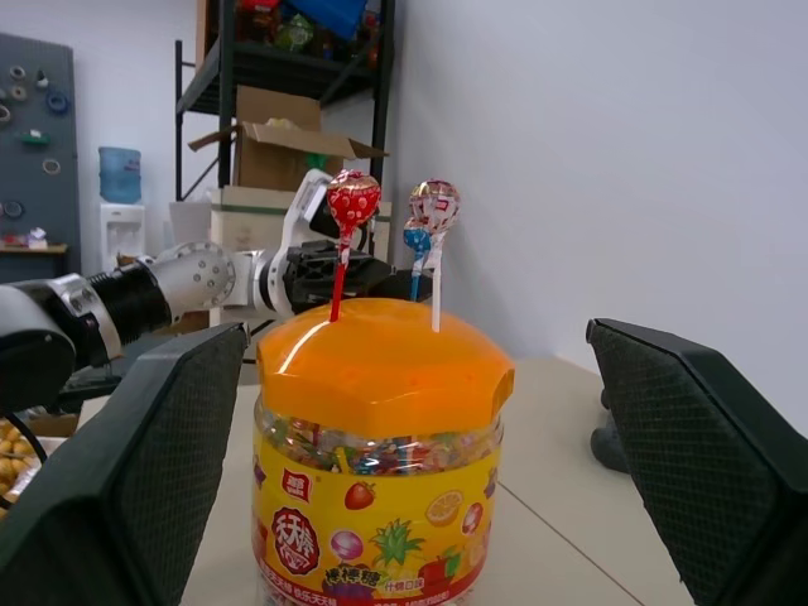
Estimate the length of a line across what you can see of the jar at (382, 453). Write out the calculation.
Actual size ≈ 13.5 cm
Edge pixels: (253, 450), (497, 456)
Size in pixels = √((497 − 253)² + (456 − 450)²) = 244 px
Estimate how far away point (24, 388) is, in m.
0.28
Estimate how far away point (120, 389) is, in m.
0.07
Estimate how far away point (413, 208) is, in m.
0.28
